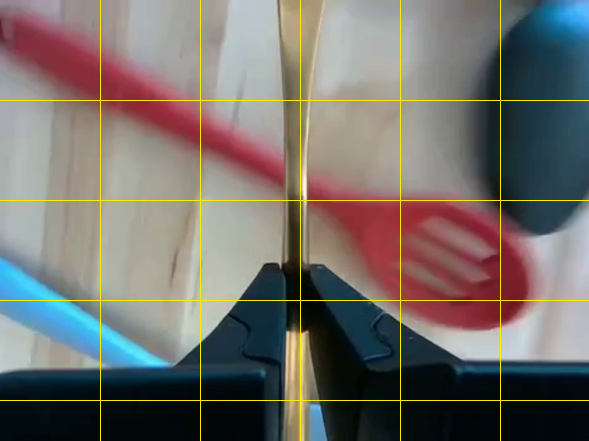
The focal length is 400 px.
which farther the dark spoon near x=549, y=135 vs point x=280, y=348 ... the dark spoon near x=549, y=135
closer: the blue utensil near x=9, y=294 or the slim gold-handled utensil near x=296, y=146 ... the slim gold-handled utensil
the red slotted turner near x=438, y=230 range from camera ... 0.196 metres
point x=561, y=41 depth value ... 0.175 metres
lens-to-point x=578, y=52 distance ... 0.177 metres
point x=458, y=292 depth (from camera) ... 0.195 metres
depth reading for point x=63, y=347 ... 0.186 metres
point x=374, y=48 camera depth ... 0.193 metres
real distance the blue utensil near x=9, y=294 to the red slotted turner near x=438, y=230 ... 0.201 metres
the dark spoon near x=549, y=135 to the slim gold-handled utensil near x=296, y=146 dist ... 0.145 metres
